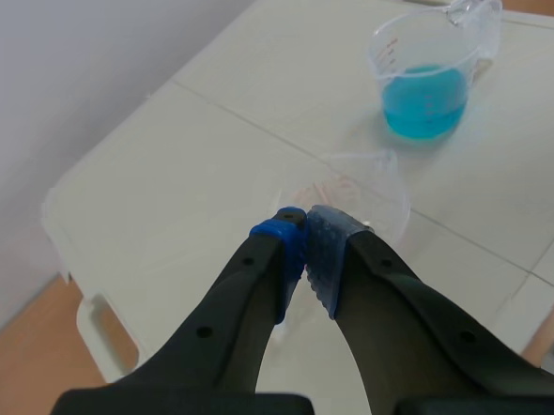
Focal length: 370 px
1. Find the distance between pixel (416,261) and pixel (100,367). (Unit: centimetres) Format: JSON
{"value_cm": 31.0}
2. What depth would a depth sensor at the camera report for pixel (527,137) in centimetres? Format: JSON
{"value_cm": 32.6}
3. what depth is pixel (466,23) at
(Unit: centimetres) Format: JSON
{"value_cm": 32.8}
4. Give me the range from the camera to pixel (264,258). (Unit: centimetres) Format: JSON
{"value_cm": 7.9}
5. Pixel (274,228) — depth in centimetres? Format: JSON
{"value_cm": 9.2}
6. which one closer to camera, pixel (416,261) or pixel (384,336)? Format: JSON
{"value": "pixel (384,336)"}
7. What is the depth value of pixel (100,367) in centimetres? Format: JSON
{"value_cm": 35.3}
